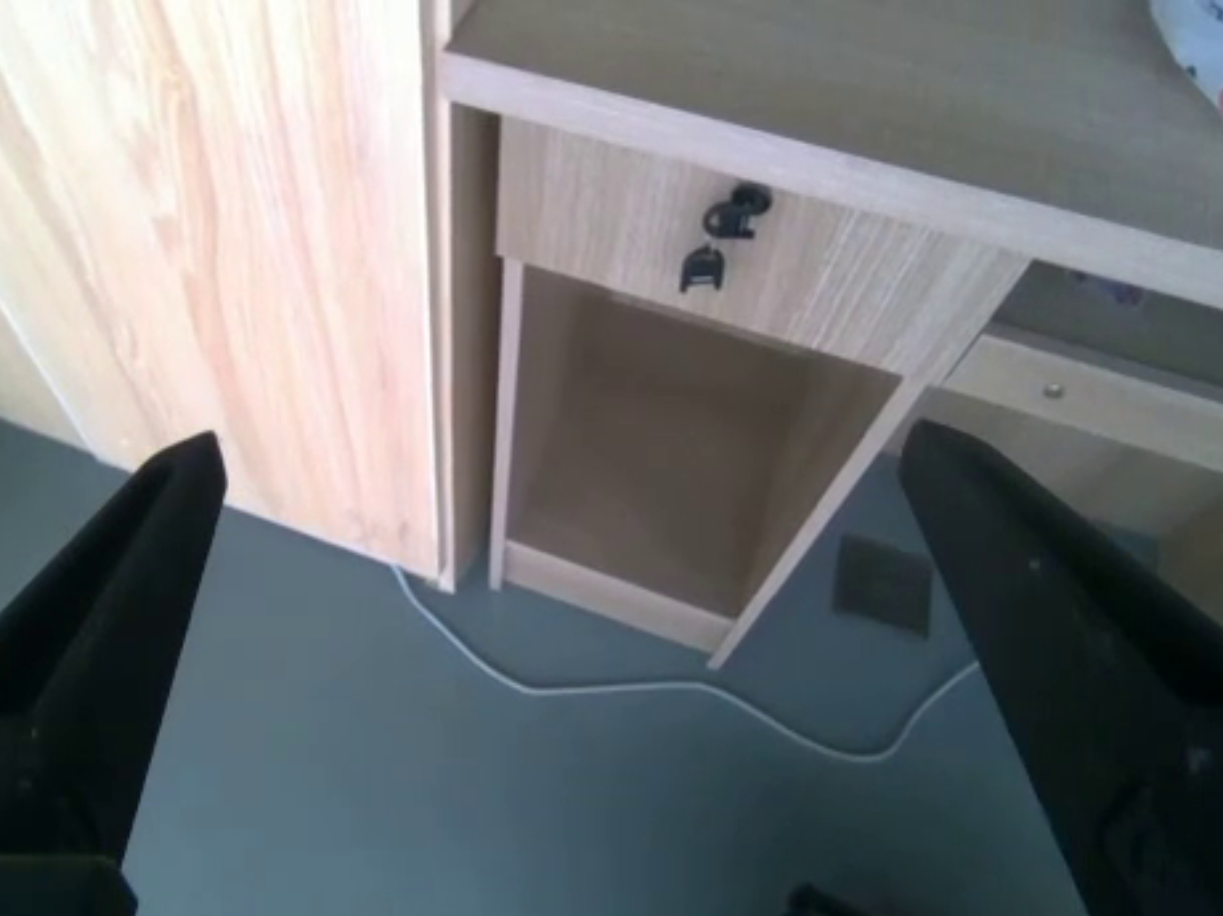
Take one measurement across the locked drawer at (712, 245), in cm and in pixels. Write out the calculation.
Actual size: about 28.2 cm
Edges: (501, 188), (985, 320)
Apparent size = sqrt((985 - 501)^2 + (320 - 188)^2) = 502 px
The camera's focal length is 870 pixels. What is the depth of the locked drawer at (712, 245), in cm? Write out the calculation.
Depth = focal length * actual size / apparent size = 870 * 28.2 / 502 = 48.9 cm
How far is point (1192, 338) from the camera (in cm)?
49.3
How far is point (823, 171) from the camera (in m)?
0.421
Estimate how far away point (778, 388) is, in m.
1.043
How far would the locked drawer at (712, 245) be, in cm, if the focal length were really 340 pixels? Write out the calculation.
Depth = focal length * actual size / apparent size = 340 * 28.2 / 502 = 19.1 cm
